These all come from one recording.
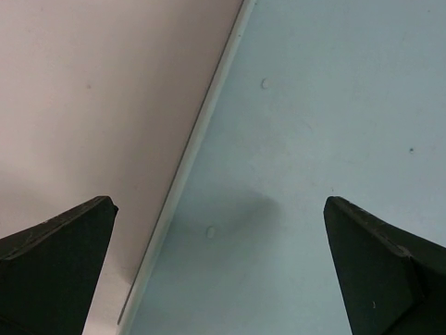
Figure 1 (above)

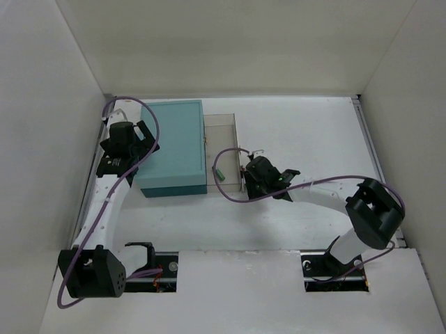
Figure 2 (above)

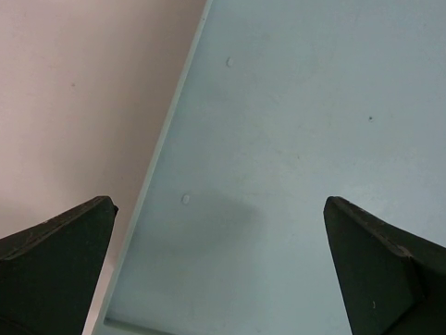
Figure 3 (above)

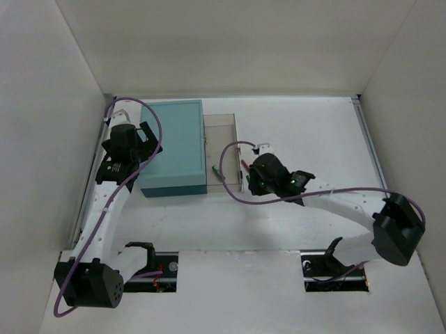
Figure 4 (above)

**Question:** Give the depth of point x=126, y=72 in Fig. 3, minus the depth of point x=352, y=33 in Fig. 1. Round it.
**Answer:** 0.16 meters.

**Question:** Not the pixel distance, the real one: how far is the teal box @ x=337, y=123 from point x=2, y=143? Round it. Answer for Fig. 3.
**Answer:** 0.29 meters.

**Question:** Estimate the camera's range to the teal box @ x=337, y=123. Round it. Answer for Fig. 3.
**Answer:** 0.21 meters.

